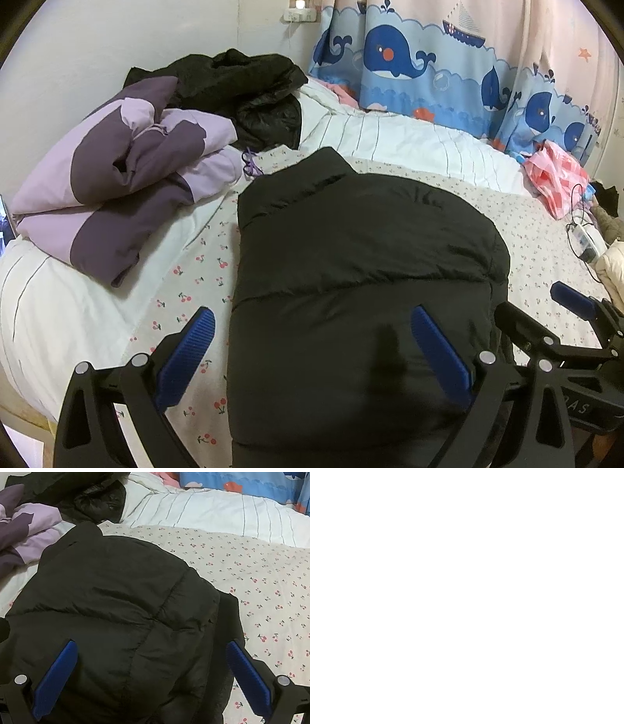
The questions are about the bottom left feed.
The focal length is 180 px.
Along the viewing direction, how far away is the folded black puffer jacket @ 107,619? Answer in m. Digits only.
Answer: 0.159
Work out how far the cherry-print bedsheet @ 286,603 is from the camera's viewpoint. Answer in m. Digits only.
Answer: 0.335
Is point 264,498 nearer than 1.6 metres to the camera or not? (yes/no)
Answer: yes
Calculate the distance from the cherry-print bedsheet @ 286,603 to point 260,691. Answer in m. Digits only.
Answer: 0.367
How far back from point 260,691 is point 193,659 along the optical axis? Answer in m. Digits only.
Answer: 0.108
Can you tell if point 159,708 is more than 0.2 metres away from the camera? (yes/no)
Answer: no
